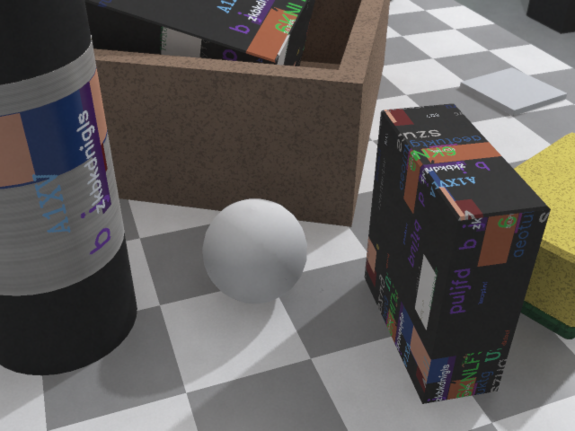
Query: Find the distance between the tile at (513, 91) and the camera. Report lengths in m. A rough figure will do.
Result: Roughly 0.44 meters.
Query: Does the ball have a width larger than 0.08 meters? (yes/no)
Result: No.
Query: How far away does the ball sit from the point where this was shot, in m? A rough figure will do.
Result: Roughly 0.25 meters.
